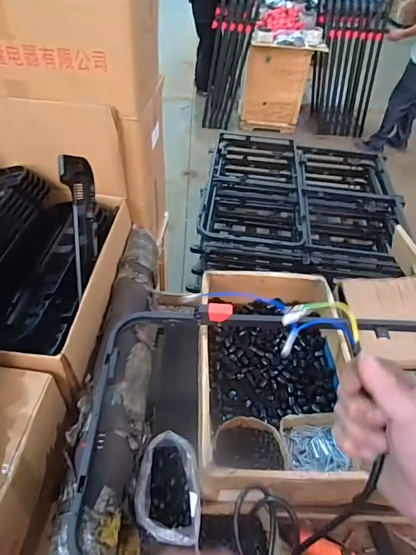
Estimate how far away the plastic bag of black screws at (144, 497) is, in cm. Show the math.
Endpoints: (167, 430), (167, 544)
True size ≈ 23.2 cm
Apparent size = 544 - 430 = 114 px
Focal length ≈ 380 px
Depth = focal length · true size / apparent size = 380 · 23.2 / 114 = 77.3 cm
